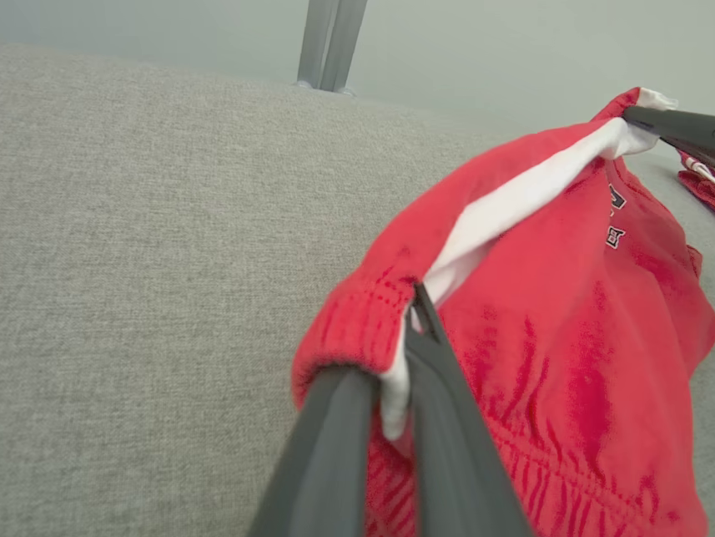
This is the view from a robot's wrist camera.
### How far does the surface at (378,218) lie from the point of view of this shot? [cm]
22.3

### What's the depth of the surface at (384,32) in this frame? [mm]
581

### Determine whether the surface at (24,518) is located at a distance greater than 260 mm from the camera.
No

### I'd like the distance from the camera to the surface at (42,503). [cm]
11.1

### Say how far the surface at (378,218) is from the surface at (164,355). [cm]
12.6

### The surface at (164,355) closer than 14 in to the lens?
Yes

